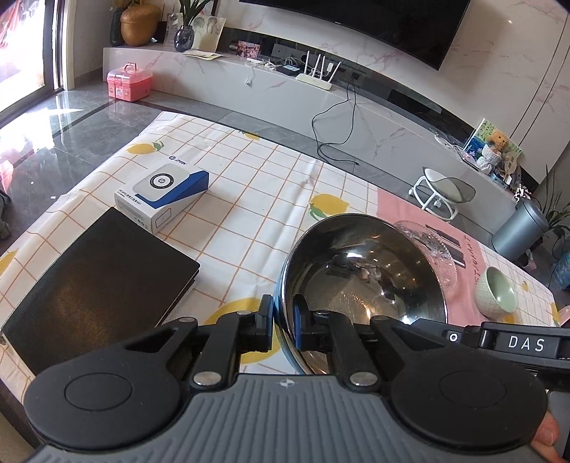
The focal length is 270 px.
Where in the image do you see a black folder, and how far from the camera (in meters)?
[93, 289], 0.210 meters

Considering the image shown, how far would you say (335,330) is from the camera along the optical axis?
0.089 meters

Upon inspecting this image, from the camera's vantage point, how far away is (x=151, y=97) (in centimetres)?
140.3

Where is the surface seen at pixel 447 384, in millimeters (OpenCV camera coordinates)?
(41, 37, 50)

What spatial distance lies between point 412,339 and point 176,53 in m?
1.838

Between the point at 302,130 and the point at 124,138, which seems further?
the point at 302,130

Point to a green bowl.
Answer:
(497, 294)

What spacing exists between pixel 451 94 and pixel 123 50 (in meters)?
2.227

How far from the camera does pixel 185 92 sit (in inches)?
56.66

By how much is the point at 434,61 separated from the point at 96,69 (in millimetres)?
2434

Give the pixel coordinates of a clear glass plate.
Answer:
(431, 242)

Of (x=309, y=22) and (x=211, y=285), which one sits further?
(x=309, y=22)

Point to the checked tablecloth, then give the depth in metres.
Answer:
(249, 199), 0.392 metres

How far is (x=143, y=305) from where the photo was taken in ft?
0.724

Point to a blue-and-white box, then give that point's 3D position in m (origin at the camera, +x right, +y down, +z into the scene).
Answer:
(162,192), at (-0.157, -0.058, 0.310)

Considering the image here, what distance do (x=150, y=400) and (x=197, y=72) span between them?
174.1cm

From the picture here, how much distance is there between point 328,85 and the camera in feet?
4.305

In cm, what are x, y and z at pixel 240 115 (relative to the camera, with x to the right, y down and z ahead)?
(-27.1, -73.5, 145.8)

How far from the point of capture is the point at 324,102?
1304 mm

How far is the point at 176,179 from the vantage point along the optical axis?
33.2cm

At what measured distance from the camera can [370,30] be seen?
1063 mm

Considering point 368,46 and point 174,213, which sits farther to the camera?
point 368,46
